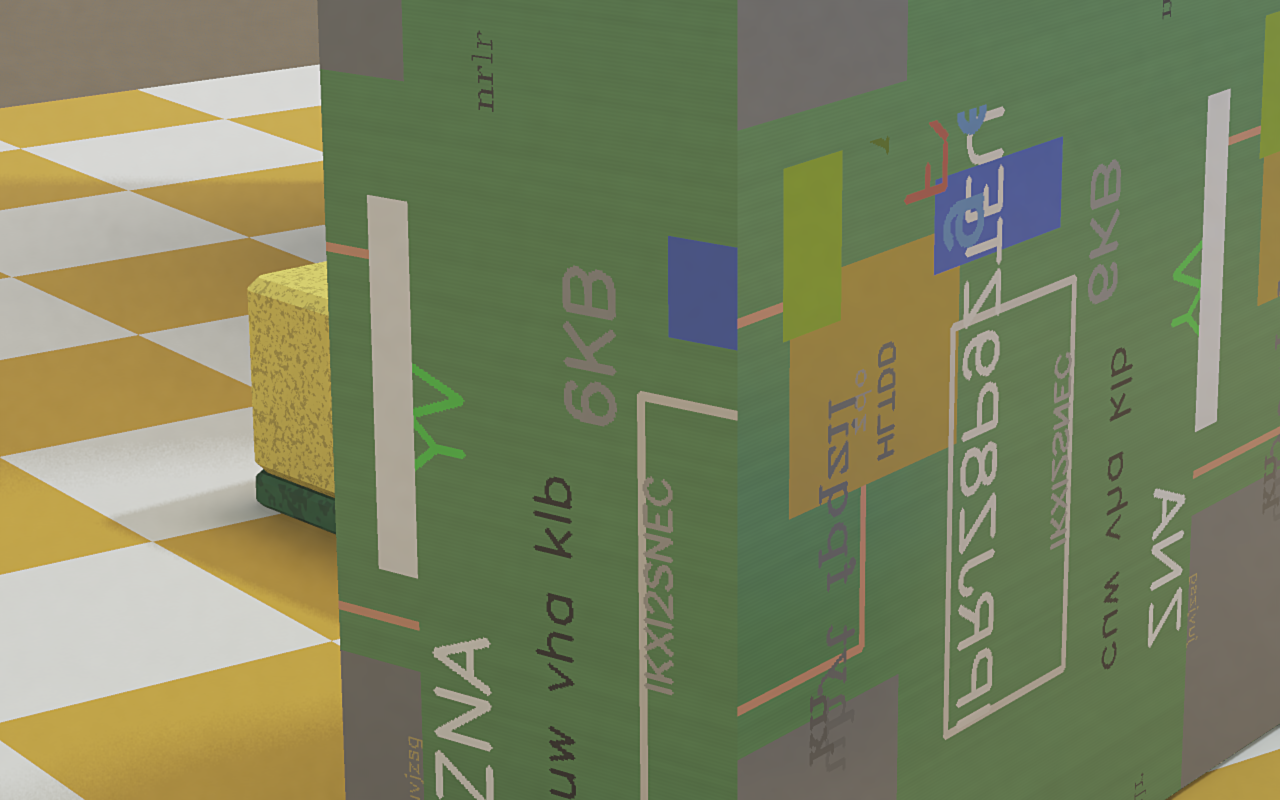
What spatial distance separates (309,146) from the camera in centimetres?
87.5

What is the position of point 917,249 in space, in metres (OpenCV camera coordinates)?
(0.032, -0.017, 0.393)

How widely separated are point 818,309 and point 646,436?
0.02 metres

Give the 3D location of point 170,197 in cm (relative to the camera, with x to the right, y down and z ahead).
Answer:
(-11.2, -4.9, 82.2)

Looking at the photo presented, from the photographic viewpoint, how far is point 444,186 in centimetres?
38.7

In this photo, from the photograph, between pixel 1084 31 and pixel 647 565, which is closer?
pixel 647 565

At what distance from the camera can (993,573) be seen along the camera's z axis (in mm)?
420

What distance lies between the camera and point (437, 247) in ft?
1.28

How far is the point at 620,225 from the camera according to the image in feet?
1.22

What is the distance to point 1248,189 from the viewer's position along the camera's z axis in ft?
1.50

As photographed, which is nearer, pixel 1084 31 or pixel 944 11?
pixel 944 11

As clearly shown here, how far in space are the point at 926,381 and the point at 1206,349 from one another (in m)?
0.07

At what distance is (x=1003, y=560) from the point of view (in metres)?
0.42

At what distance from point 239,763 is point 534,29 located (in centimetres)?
15.2

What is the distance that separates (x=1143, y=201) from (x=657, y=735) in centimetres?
10.0

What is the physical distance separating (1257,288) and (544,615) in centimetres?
12.5

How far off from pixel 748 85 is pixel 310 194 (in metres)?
0.47

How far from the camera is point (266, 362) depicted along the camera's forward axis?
1.920 feet

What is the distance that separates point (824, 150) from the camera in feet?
1.23

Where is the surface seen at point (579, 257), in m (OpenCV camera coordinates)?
(-0.007, -0.016, 0.378)
